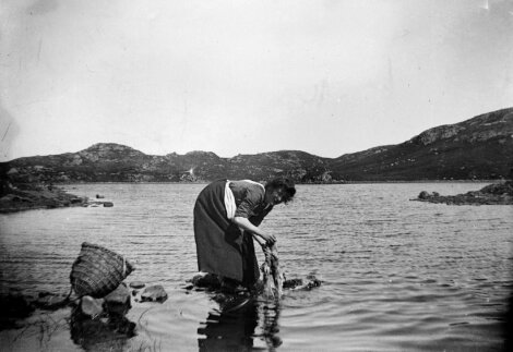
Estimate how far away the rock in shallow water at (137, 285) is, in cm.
687.9
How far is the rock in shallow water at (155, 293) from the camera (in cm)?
623.4
